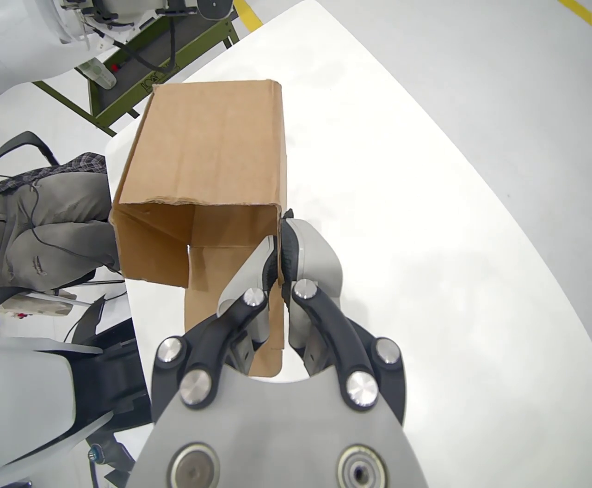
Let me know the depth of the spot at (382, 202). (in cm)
31.4

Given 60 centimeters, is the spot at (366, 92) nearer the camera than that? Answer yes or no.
yes

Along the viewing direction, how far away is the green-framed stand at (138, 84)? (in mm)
767

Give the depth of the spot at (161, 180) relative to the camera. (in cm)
11.0

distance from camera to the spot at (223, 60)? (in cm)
47.3

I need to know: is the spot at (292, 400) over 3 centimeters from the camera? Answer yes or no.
yes

